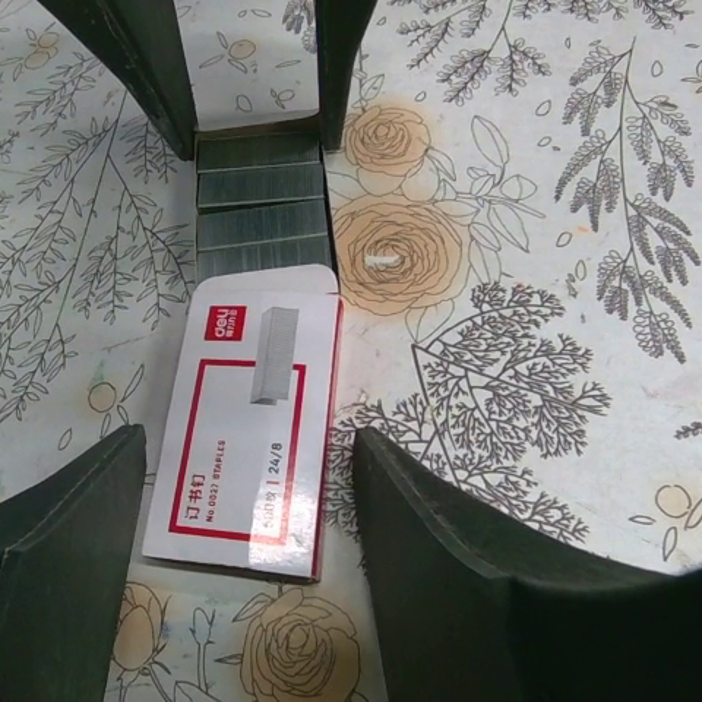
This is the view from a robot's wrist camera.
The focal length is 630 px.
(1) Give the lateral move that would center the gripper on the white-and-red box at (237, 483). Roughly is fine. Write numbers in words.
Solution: left three millimetres
